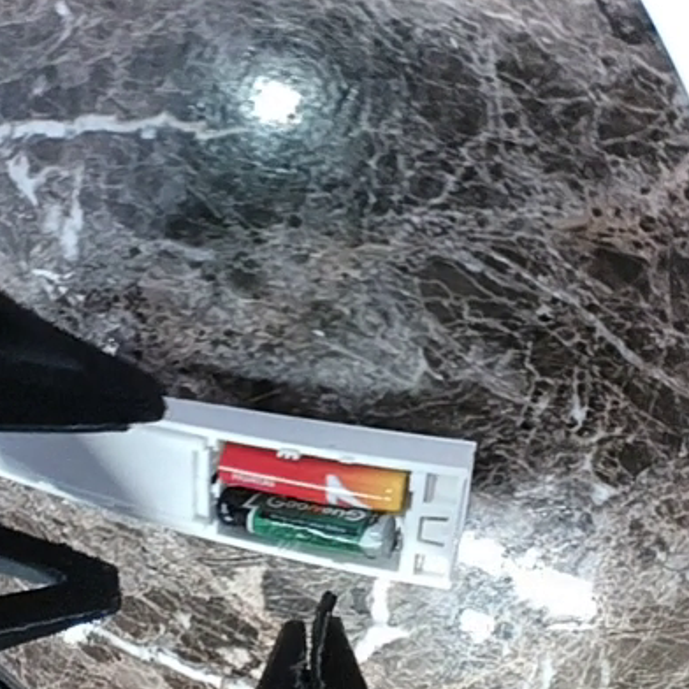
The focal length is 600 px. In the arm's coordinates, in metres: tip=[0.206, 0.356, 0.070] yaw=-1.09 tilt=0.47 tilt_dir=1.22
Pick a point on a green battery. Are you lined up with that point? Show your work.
Green battery: at (276, 519)
Where the gripper would land: (361, 559)
Offset right in the image ≈ -0.019 m
Offset up in the image ≈ 0.007 m
Image right, in the arm's axes = (cos(yaw), sin(yaw)) = (cos(-1.09), sin(-1.09)) = (0.462, -0.887)
Image up, in the arm's axes = (-sin(yaw), cos(yaw)) = (0.887, 0.462)
Move = offset right × image right + offset up × image up = -0.019 × (0.462, -0.887) + 0.007 × (0.887, 0.462) = (-0.003, 0.020) m
Target = tip + move = (0.206, 0.356) + (-0.003, 0.020) = (0.203, 0.376) m
Distance to move = √((-0.003)² + 0.020²) = 0.02022 m
Lined up (within 0.02 m)? 0.02022 ≥ 0.02, so no
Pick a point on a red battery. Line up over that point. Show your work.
Red battery: at (319, 480)
Where the gripper would land: (361, 559)
Offset right in the image ≈ -0.010 m
Offset up in the image ≈ 0.018 m
Image right, in the arm's axes = (cos(yaw), sin(yaw)) = (cos(-1.09), sin(-1.09)) = (0.462, -0.887)
Image up, in the arm's axes = (-sin(yaw), cos(yaw)) = (0.887, 0.462)
Move = offset right × image right + offset up × image up = -0.010 × (0.462, -0.887) + 0.018 × (0.887, 0.462) = (0.011, 0.017) m
Target = tip + move = (0.206, 0.356) + (0.011, 0.017) = (0.217, 0.373) m
Distance to move = √(0.011² + 0.017²) = 0.02025 m
Lined up already (within 0.02 m)? 0.02025 ≥ 0.02, so no
